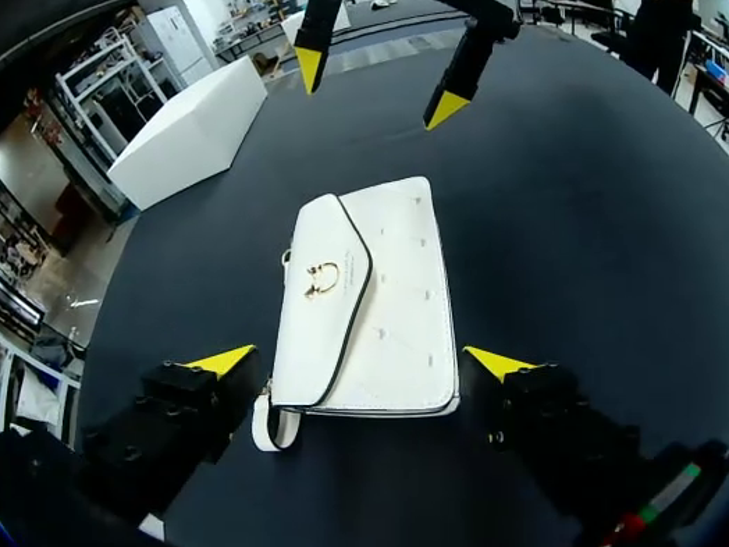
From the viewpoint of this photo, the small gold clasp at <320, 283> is 24cm away.
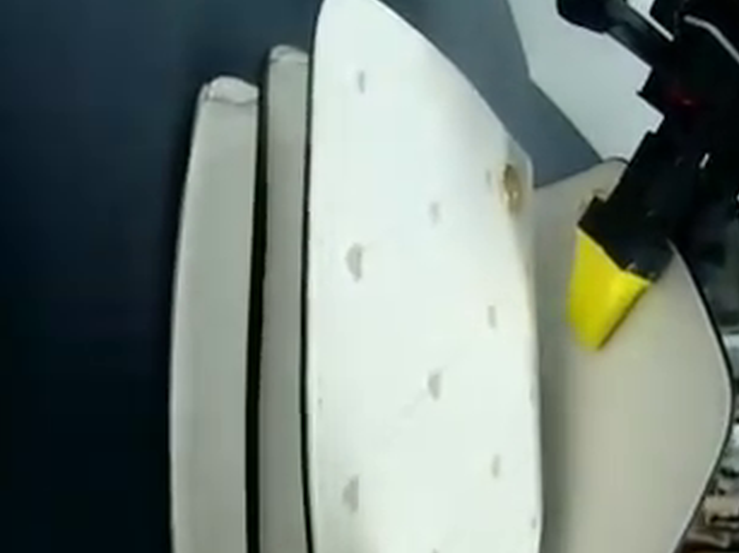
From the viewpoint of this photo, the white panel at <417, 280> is 13cm away.
